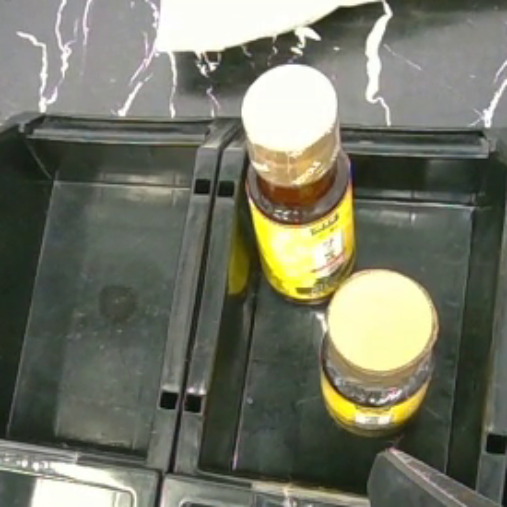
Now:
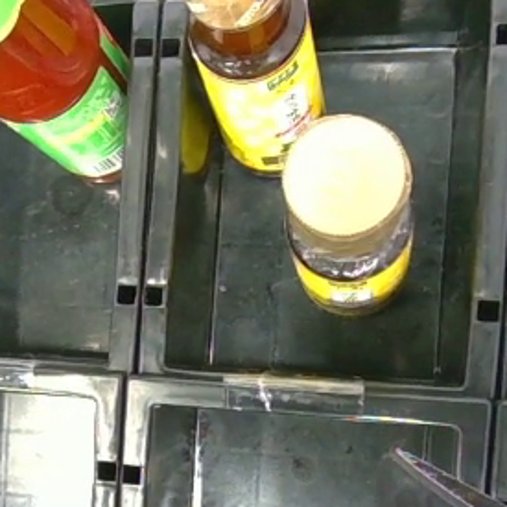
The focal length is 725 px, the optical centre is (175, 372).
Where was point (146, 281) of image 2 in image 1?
[187, 389]
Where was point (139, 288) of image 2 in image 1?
[180, 395]
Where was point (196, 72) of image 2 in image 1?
[247, 212]
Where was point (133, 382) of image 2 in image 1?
[168, 480]
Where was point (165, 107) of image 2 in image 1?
[216, 239]
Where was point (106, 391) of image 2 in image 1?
[141, 487]
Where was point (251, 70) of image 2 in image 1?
[298, 219]
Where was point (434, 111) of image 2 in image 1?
[451, 259]
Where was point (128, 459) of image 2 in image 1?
out of view
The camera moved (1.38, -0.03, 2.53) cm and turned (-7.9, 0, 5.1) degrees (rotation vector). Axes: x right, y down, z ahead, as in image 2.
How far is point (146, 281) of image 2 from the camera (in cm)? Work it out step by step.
Same point in image 1: (187, 389)
Lens distortion: small
Without the rotation = (187, 389) rotated by (7.9, 0, -5.1) degrees = (184, 288)
Parallax in x = 184 − 146 = 38 px
Pixels from centre = 184 − 175 = 9 px
Depth = (focal length × move right − pixels from centre × move ahead) ÷ parallax = (725 × 1.38 − 9 × 2.53) ÷ 38 = (1000.5 − 22.77) ÷ 38 = 977.73 ÷ 38 = 25.7 cm
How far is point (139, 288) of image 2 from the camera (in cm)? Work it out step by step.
Same point in image 1: (180, 395)
Lens distortion: small
Without the rotation = (180, 395) rotated by (7.9, 0, -5.1) degrees = (178, 294)
Parallax in x = 178 − 139 = 39 px
Pixels from centre = 178 − 175 = 3 px
Depth = (focal length × move right − pixels from centre × move ahead) ÷ parallax = (725 × 1.38 − 3 × 2.53) ÷ 39 = (1000.5 − 7.59) ÷ 39 = 992.91 ÷ 39 = 25.5 cm
